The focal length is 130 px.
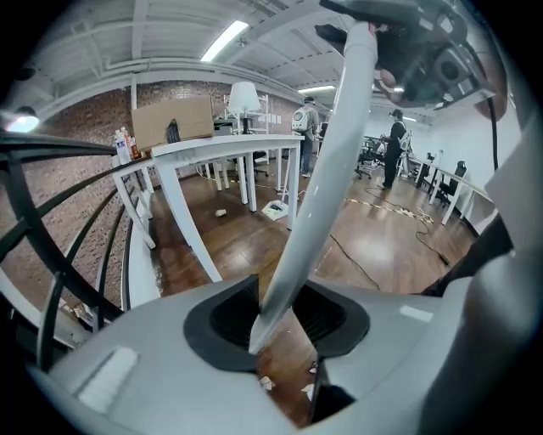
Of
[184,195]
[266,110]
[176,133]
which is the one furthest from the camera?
[266,110]

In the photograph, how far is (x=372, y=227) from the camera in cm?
114.6

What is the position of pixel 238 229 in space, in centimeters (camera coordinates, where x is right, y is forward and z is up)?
(-30.9, 117.7, -15.0)

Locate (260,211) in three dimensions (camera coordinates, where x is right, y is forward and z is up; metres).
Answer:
(-0.122, 1.436, 0.022)

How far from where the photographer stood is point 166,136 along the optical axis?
27.8cm

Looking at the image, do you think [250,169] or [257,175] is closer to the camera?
[250,169]

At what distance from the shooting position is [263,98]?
2.78 meters

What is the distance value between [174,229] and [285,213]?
1.21 m

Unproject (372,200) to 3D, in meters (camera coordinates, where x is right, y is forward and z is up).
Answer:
(1.531, 1.658, 0.198)

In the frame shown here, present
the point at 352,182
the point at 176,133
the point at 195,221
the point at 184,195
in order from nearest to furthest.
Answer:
1. the point at 176,133
2. the point at 195,221
3. the point at 184,195
4. the point at 352,182

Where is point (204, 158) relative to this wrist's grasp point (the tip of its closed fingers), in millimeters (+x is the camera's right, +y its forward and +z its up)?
(-246, 290, 249)

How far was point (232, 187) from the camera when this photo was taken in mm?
2128

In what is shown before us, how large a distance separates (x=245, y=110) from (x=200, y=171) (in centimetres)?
275.7

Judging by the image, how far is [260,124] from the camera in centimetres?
366.2

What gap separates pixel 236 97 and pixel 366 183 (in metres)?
2.89

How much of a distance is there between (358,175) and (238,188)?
9.742ft

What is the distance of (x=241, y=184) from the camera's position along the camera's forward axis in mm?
1483

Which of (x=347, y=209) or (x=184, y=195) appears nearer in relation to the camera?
(x=347, y=209)

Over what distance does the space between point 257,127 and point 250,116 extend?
1.544 ft

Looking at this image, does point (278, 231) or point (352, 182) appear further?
point (352, 182)

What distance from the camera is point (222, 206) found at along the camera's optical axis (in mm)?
1581

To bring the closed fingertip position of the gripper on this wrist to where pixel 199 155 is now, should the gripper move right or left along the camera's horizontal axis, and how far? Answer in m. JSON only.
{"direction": "left", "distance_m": 0.253}

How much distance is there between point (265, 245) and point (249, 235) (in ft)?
0.64

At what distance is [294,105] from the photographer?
4.47 m

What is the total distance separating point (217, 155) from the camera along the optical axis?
43.1 cm

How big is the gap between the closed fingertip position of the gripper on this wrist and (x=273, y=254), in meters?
0.85

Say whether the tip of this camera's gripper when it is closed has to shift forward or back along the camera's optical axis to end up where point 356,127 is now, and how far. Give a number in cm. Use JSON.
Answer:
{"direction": "back", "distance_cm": 5.7}
